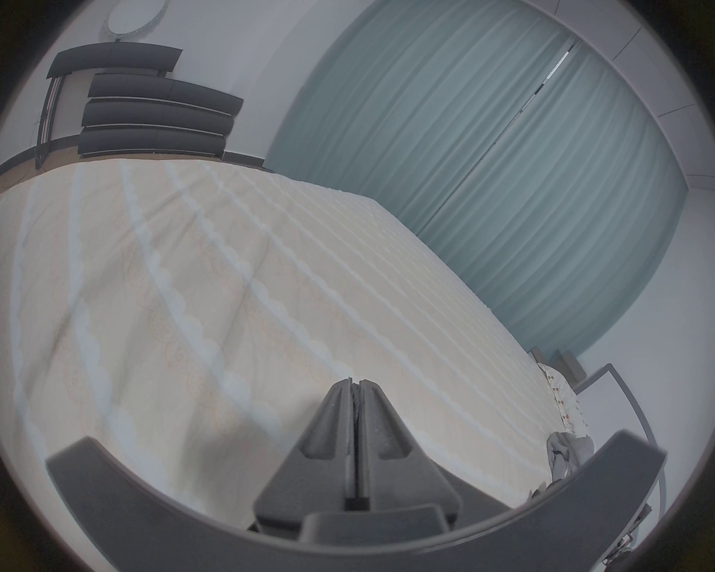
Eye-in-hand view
### Can you tell how far point <511, 250> is from the camera?
Approx. 1.061 meters

### Can you tell how far point <379, 284> is from the camera?
Approx. 0.338 meters

### Can you tell how far point <246, 131> is from the camera?
Approx. 1.331 meters

